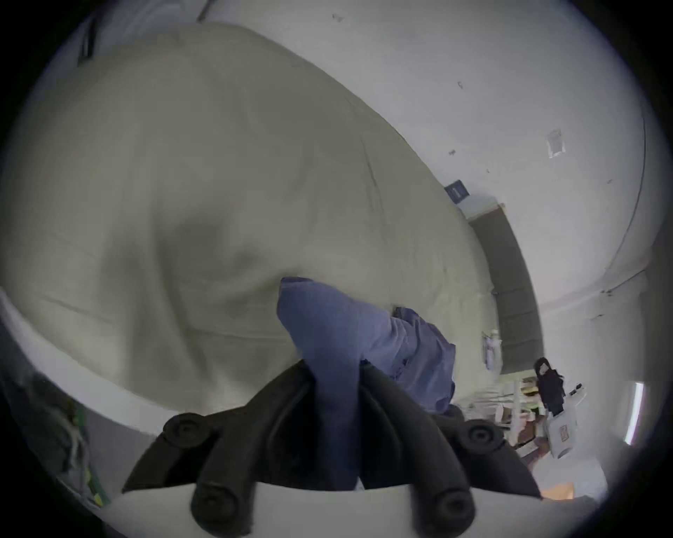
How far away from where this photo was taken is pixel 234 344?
0.141 meters

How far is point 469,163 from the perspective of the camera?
955 millimetres

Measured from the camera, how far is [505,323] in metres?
0.831

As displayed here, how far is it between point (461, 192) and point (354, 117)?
43.30 inches

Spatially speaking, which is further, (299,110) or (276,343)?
(299,110)

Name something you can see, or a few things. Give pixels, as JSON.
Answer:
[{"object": "blue cloth", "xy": [334, 363]}]

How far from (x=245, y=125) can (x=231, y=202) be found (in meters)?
0.129

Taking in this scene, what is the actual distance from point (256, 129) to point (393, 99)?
36.65 inches

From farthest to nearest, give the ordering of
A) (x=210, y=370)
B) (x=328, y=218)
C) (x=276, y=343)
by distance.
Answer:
(x=328, y=218) > (x=276, y=343) > (x=210, y=370)

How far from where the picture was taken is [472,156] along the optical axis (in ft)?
2.970

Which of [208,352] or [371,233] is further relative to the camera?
[371,233]

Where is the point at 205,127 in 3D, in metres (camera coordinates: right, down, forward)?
(-0.154, -0.167, 0.159)

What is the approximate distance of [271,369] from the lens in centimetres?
15.4

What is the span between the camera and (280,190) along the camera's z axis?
0.217 metres

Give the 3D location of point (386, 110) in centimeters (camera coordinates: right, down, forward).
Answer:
(25.8, -82.8, 79.5)

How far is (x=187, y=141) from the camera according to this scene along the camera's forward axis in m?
0.144

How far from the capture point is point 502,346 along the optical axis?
0.788 m

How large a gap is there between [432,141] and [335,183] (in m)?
1.020
